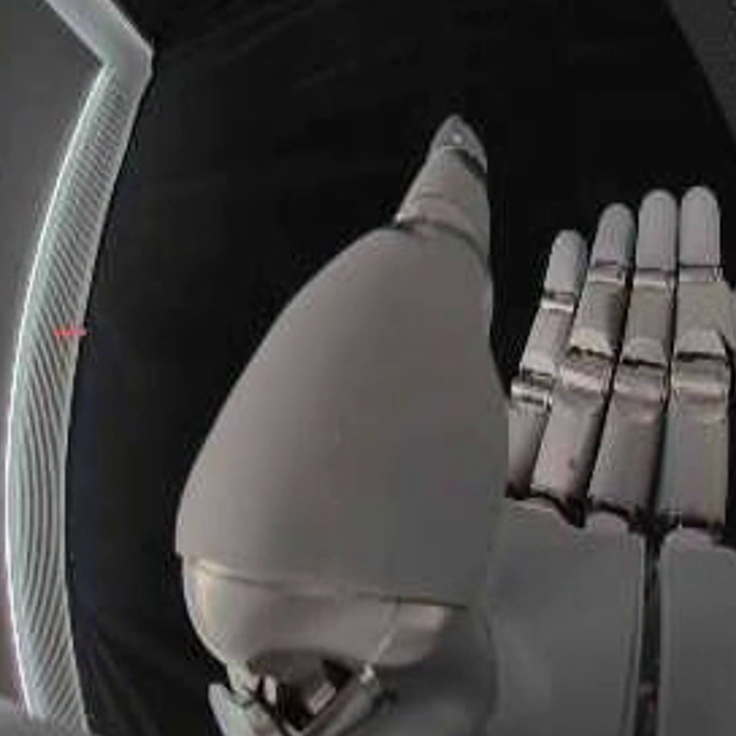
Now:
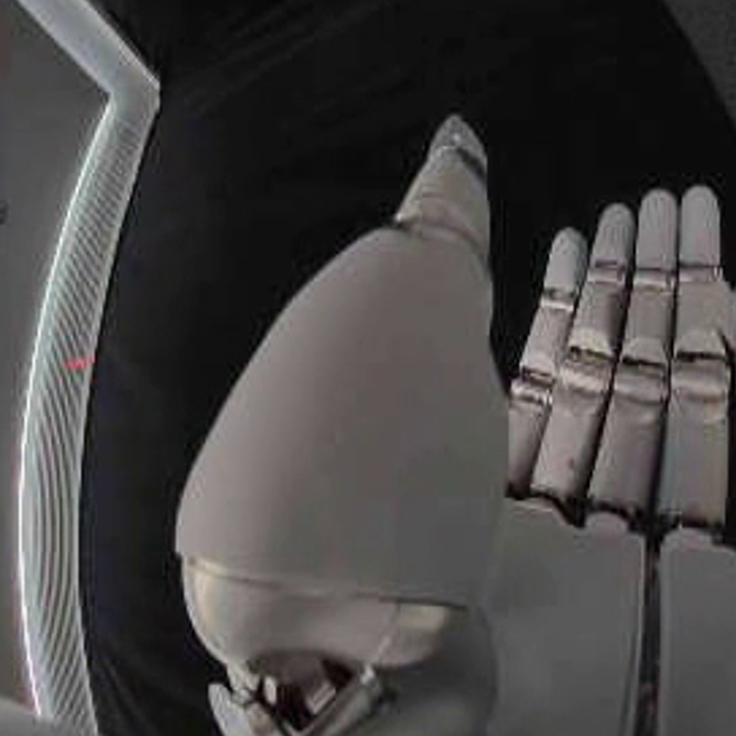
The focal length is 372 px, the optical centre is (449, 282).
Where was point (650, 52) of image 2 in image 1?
[646, 41]
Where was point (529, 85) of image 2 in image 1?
[524, 66]
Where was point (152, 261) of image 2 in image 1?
[143, 229]
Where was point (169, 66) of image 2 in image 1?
[163, 34]
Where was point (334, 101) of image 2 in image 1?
[329, 74]
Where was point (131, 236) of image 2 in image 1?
[122, 205]
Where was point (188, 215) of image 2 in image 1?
[180, 184]
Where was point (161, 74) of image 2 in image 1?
[155, 42]
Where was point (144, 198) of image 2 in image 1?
[136, 167]
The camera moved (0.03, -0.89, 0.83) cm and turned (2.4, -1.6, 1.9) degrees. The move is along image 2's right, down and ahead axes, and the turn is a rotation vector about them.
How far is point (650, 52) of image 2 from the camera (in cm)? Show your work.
Same point in image 1: (646, 41)
Lens distortion: too large to triangulate
Depth: about 67.2 cm
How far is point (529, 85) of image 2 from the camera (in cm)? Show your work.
Same point in image 1: (524, 66)
Lens distortion: too large to triangulate
Depth: about 75.5 cm
